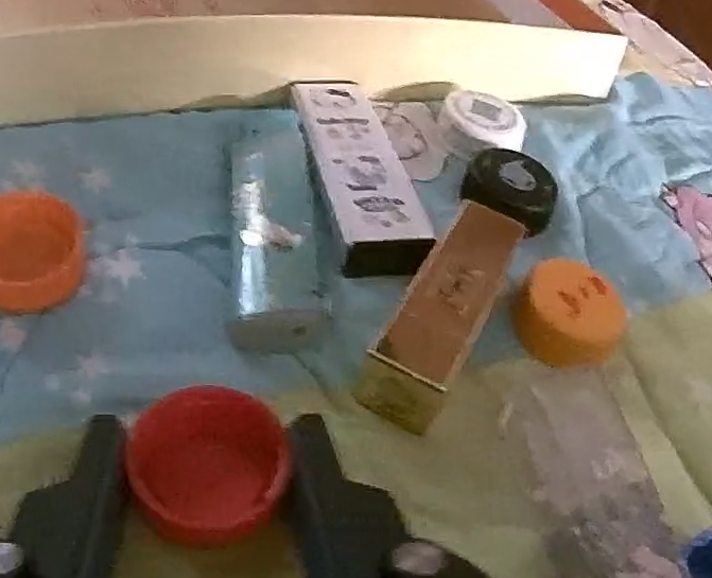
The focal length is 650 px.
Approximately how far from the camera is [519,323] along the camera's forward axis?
162mm

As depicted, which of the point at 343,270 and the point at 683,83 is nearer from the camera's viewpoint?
the point at 343,270

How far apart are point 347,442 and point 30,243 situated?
0.285 ft

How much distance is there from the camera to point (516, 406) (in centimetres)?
14.8

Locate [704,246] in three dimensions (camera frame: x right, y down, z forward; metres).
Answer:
(0.127, -0.014, 0.211)

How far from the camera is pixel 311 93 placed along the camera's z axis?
0.669 feet

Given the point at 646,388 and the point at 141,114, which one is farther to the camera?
the point at 141,114

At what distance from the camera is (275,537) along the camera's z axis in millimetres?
116

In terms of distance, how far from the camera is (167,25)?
7.00 inches

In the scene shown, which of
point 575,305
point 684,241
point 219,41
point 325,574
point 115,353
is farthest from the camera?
point 684,241

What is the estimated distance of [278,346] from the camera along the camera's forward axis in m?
0.15

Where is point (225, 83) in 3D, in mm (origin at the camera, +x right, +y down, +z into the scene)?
(-41, -67, 200)

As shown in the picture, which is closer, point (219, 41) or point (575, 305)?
point (575, 305)

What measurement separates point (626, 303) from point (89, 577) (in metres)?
0.16

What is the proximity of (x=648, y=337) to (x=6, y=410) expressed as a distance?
0.538 feet

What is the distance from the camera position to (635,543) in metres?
0.11

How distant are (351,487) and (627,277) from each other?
0.12 meters

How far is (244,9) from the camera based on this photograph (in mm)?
255

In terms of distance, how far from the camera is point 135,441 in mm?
110

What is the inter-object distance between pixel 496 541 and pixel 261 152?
121 millimetres

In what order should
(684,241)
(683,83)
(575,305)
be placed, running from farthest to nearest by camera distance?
(683,83), (684,241), (575,305)

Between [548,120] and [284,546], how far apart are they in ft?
0.61

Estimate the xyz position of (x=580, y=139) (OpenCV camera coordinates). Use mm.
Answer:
(86, -54, 231)
